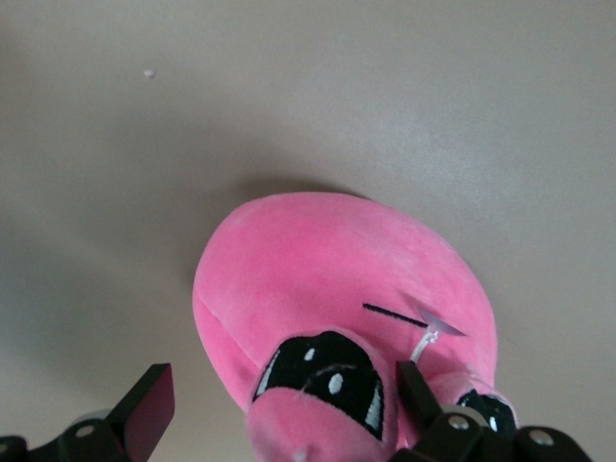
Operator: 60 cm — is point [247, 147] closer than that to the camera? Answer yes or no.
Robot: yes
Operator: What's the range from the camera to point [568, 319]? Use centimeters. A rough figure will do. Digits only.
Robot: 28
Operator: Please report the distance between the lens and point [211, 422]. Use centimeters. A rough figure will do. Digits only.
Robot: 32
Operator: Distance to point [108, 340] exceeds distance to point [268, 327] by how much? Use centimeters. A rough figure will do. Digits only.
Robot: 13
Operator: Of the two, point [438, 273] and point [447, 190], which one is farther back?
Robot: point [447, 190]
